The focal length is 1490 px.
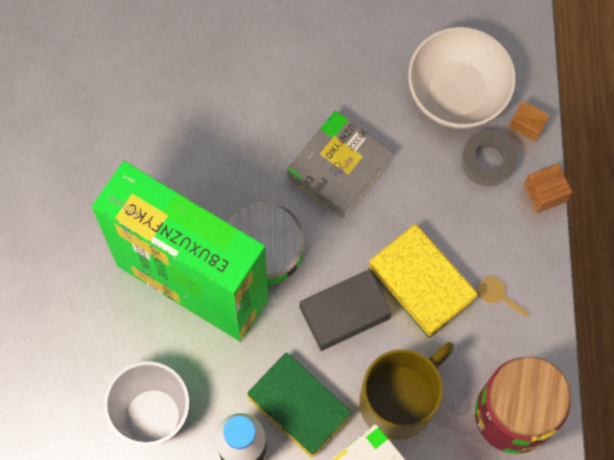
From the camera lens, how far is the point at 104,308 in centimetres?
157.1

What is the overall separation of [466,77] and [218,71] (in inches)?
10.85

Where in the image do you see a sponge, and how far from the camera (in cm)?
(422, 280), 155.3 cm

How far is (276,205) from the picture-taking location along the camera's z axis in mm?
1570

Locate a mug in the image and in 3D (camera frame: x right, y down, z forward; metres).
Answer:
(403, 391), at (0.100, 0.168, 1.546)

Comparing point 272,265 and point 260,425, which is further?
point 272,265

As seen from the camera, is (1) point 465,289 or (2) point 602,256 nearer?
(1) point 465,289

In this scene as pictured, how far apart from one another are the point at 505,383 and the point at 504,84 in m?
0.36

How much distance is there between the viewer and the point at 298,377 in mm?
1524

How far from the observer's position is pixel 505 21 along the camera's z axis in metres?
1.67

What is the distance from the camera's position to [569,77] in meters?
2.66

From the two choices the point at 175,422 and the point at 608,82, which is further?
the point at 608,82

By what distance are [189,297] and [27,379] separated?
0.655ft

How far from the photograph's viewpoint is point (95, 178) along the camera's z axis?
1611 mm

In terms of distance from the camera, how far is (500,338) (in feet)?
5.14

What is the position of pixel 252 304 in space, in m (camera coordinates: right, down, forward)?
(-0.054, 0.075, 1.492)

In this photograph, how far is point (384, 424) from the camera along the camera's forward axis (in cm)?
146.4

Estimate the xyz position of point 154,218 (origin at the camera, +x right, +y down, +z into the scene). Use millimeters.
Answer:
(-140, -10, 1373)

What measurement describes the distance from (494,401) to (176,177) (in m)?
0.43
